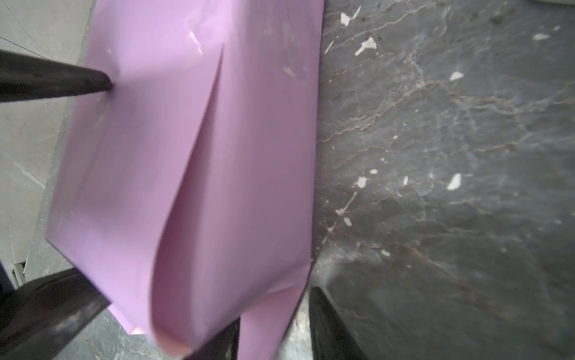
Along the viewing direction, how far away is the dark floor at [451, 156] in centimeters? Spell it out.

Nine centimetres.

Tell me the distance from the viewpoint to the spot at pixel [479, 135]. In centimeters, please. Spell it out.

Eight centimetres.

How far does the camera sit from the spot at pixel [442, 29] in centimeters? Spell it out.

Ten centimetres.

